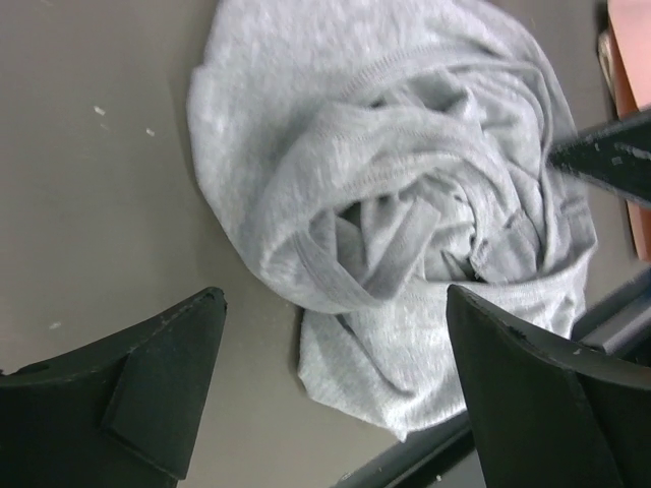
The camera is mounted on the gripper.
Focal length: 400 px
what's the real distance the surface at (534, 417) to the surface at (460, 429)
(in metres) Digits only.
0.239

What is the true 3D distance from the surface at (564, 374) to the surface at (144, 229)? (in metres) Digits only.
0.169

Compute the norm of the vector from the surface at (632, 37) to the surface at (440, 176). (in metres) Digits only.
0.290

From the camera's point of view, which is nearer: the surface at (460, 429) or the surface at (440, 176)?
surface at (440, 176)

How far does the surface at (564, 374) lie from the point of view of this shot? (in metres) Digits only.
0.072

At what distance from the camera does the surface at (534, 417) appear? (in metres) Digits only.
0.082

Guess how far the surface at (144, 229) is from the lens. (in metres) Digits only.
0.179

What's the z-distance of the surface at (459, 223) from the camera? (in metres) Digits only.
0.200

